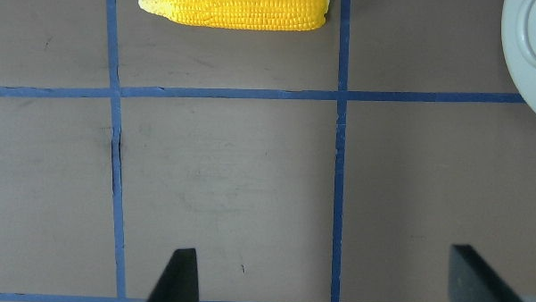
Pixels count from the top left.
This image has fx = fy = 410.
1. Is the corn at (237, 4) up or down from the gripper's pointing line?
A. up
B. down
A.
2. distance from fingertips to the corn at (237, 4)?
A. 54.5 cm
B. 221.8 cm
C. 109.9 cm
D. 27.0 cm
D.
